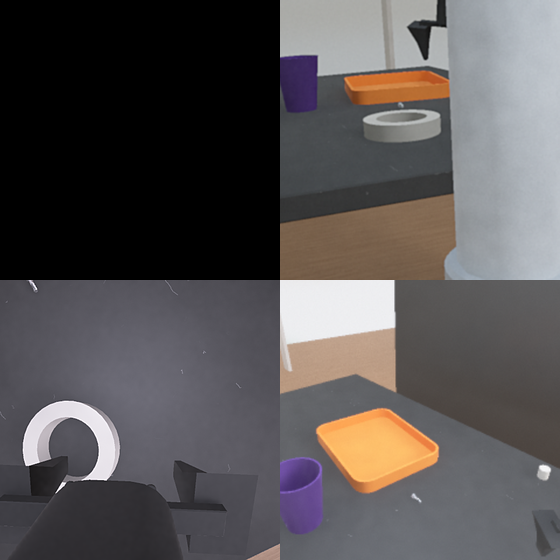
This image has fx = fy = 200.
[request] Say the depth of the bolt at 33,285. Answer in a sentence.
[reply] From the look of it, the bolt at 33,285 is 25.0 cm from the camera.
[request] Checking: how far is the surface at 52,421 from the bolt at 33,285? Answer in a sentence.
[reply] Between the surface at 52,421 and the bolt at 33,285, the distance is 17.7 cm.
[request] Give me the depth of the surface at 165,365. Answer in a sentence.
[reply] The distance from the camera to the surface at 165,365 is 23.8 cm.
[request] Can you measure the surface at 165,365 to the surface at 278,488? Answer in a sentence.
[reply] As the crow flies, the surface at 165,365 to the surface at 278,488 is 18.4 cm.
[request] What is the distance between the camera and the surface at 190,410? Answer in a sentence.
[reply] Seen from the camera, the surface at 190,410 lies at a depth of 23.5 cm.
